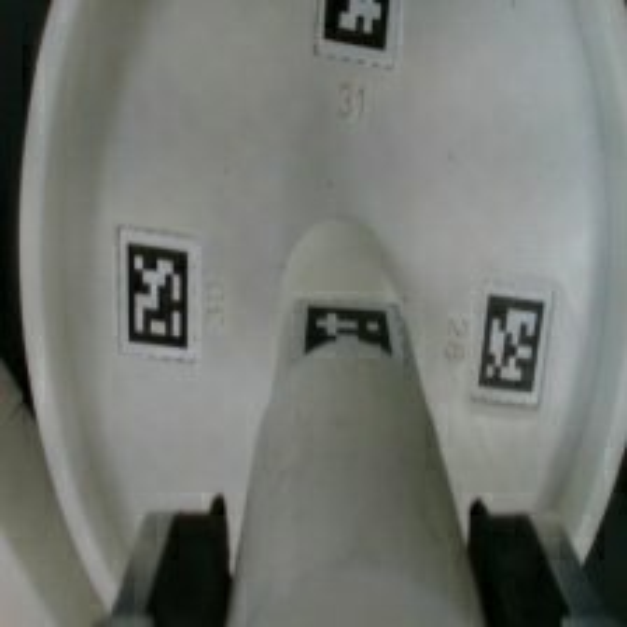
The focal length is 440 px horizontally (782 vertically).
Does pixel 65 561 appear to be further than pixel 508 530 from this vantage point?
Yes

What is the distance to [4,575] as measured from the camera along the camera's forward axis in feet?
0.485

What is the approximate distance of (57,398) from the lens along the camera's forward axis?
0.483ft

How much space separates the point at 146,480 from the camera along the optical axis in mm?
164

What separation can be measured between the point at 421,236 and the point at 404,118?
23 mm

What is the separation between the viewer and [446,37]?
140mm

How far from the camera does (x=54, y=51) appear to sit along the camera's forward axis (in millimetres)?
127

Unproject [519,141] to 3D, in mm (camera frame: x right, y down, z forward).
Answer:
(66, -31, 146)

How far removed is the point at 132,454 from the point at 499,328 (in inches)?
5.29

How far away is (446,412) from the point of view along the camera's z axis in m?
0.163

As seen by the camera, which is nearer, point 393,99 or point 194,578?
point 194,578

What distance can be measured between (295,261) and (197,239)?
3.3cm

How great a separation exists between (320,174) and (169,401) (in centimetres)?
7.1

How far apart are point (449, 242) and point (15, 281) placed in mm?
151

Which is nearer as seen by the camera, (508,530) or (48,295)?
(508,530)

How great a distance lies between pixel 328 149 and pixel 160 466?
8.9 centimetres

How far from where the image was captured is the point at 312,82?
14.1 centimetres

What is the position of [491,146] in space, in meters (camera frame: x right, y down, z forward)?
(0.057, -0.030, 0.146)

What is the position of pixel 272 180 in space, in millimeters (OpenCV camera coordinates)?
(-15, -24, 146)

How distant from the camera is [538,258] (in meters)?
0.153

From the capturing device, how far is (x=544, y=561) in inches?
3.01
